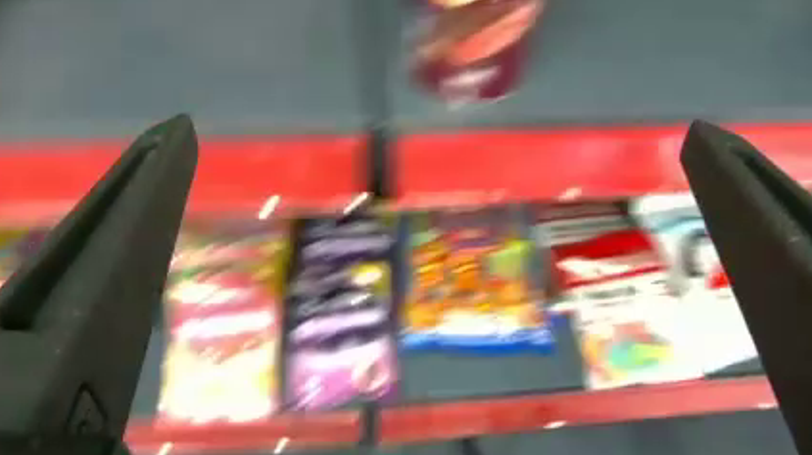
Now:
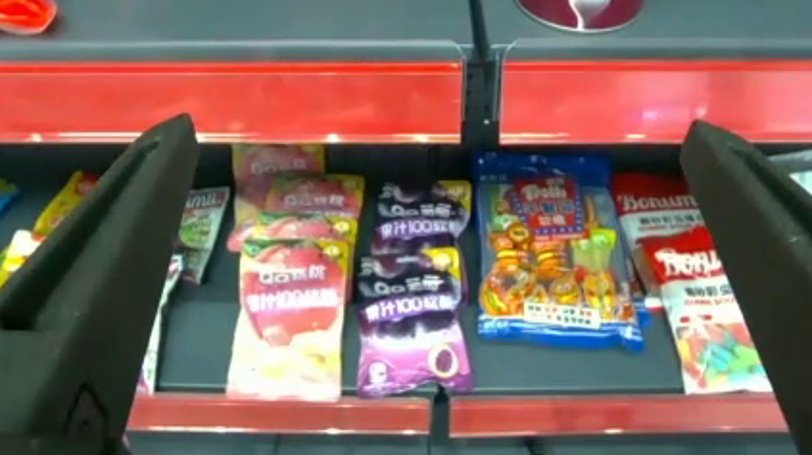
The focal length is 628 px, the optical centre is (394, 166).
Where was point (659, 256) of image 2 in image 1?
[563, 263]
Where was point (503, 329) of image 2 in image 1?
[427, 339]
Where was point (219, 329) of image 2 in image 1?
[156, 355]
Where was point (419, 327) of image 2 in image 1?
[349, 342]
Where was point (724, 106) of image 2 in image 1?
[589, 168]
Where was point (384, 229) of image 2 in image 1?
[311, 249]
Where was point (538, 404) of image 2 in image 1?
[460, 407]
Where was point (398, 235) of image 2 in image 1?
[324, 254]
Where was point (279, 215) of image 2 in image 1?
[212, 240]
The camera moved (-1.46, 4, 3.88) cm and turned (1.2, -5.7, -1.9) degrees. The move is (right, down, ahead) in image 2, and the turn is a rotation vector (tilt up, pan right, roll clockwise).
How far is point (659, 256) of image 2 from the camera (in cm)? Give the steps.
Match in image 1: (563, 263)
Lens distortion: small
Corrected for the turn = (563, 263) rotated by (-1.2, 5.7, 1.9) degrees = (629, 287)
Parallax in y = 287 - 256 = 31 px
Pixels from centre = 287 - 166 = 121 px
Depth = (focal length * move down - pixels from centre * move ahead) / parallax = (628 * 4 - 121 * 3.88) / 31 = (2512 - 469.48) / 31 = 2042.52 / 31 = 65.9 cm
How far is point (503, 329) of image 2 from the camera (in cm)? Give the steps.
Match in image 1: (427, 339)
Lens distortion: small
Corrected for the turn = (427, 339) rotated by (-1.2, 5.7, 1.9) degrees = (484, 357)
Parallax in y = 357 - 329 = 28 px
Pixels from centre = 357 - 166 = 191 px
Depth = (focal length * move down - pixels from centre * move ahead) / parallax = (628 * 4 - 191 * 3.88) / 28 = (2512 - 741.08) / 28 = 1770.92 / 28 = 63.2 cm
